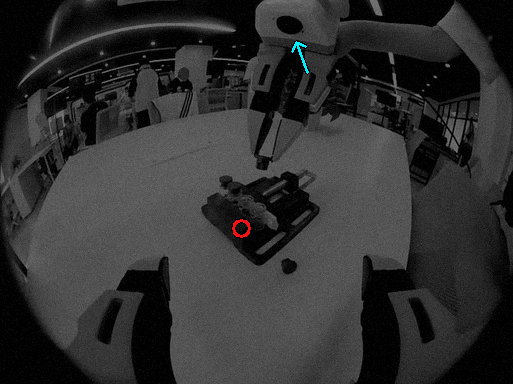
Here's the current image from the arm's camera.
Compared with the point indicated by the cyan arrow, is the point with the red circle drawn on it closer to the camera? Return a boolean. false
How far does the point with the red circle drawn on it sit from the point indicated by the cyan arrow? 21.3 centimeters
